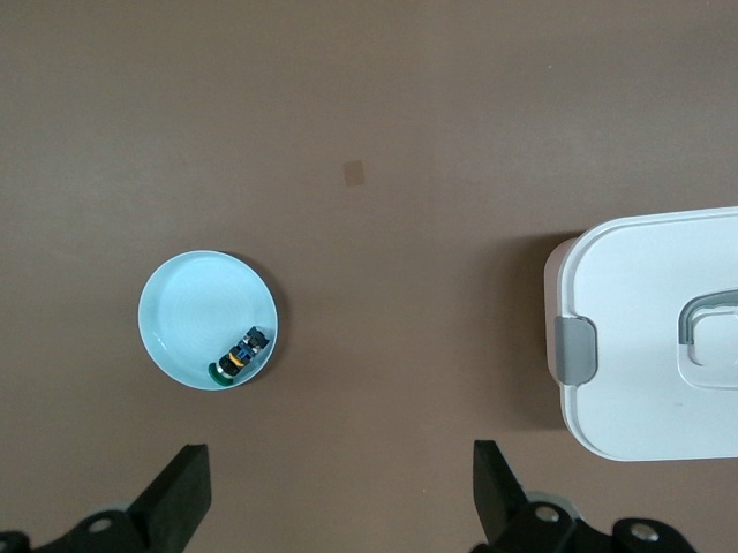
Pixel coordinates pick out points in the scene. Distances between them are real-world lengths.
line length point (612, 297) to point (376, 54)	39 centimeters
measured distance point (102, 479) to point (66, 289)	28 centimeters
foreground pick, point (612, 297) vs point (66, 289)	point (612, 297)
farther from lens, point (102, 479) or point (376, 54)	point (102, 479)
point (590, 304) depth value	41 centimeters
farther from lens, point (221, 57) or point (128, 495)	point (128, 495)
